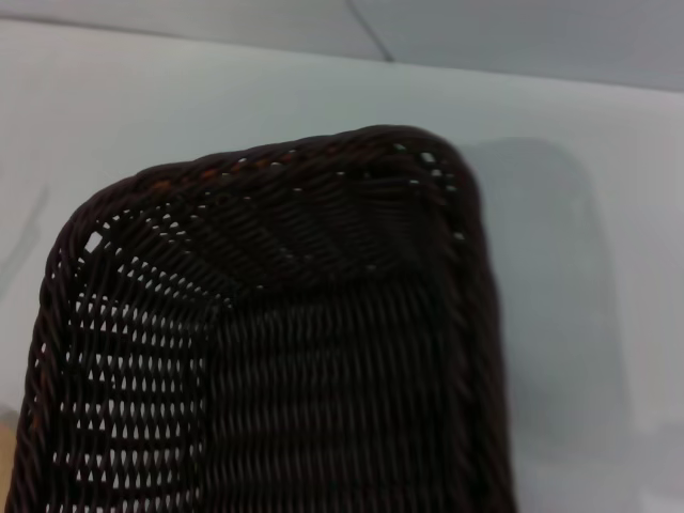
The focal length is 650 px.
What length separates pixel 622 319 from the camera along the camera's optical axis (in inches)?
11.64

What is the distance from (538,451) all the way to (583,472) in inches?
0.80

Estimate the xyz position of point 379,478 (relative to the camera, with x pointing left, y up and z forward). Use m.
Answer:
(-0.015, -0.108, 0.317)

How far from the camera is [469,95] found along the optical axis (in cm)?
36.5

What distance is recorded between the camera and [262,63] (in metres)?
0.437

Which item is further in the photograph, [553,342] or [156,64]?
[156,64]

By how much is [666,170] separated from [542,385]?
0.117 meters

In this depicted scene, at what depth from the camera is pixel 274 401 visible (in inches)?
14.00

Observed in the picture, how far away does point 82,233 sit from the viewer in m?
0.322

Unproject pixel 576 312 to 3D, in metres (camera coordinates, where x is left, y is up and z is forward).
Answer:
(-0.107, -0.026, 0.305)

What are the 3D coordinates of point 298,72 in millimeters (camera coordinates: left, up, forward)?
(33, 121, 422)

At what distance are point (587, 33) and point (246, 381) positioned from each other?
250 mm

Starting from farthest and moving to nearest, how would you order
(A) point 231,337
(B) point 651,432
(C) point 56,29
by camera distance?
(C) point 56,29 → (A) point 231,337 → (B) point 651,432

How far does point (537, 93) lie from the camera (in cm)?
34.8

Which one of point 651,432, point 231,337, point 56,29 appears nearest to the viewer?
point 651,432

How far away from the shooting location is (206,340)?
15.12 inches

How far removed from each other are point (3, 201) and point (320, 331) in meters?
0.298

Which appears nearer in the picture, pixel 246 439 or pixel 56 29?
pixel 246 439

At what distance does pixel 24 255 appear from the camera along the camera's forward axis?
1.551ft

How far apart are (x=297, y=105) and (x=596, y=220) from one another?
19.9 centimetres

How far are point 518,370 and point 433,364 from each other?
0.041 meters

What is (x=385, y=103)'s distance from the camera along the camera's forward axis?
38.7 centimetres

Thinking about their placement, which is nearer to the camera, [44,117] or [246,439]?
[246,439]
